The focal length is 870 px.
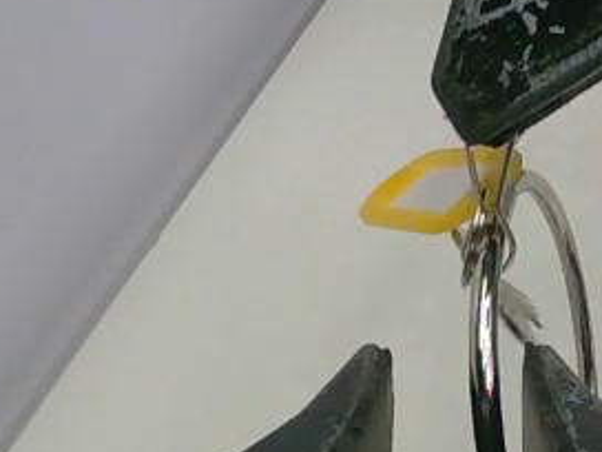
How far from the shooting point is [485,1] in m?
0.128

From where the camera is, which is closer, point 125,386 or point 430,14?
point 125,386

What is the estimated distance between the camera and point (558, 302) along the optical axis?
49.6cm

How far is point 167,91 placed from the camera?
76.3 centimetres

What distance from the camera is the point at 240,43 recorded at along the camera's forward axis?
81.3 centimetres

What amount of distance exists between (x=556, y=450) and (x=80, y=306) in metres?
0.656

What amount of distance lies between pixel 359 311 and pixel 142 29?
31.6 cm

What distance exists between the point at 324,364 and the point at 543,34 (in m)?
0.450

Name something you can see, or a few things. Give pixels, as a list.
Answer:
- keyring [485,384]

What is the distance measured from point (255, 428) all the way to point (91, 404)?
152 mm

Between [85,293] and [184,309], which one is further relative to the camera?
[85,293]

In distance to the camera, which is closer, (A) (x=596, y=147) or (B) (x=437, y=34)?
(A) (x=596, y=147)

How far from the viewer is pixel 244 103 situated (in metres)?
0.805

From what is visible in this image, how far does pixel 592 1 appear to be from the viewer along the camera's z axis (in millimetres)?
121

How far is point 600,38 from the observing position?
0.120 m

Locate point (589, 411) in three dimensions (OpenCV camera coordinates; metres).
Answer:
(0.036, 0.023, 0.105)

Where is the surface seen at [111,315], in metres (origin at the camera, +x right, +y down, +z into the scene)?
(-0.142, 0.070, 0.700)

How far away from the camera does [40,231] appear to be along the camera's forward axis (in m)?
0.696
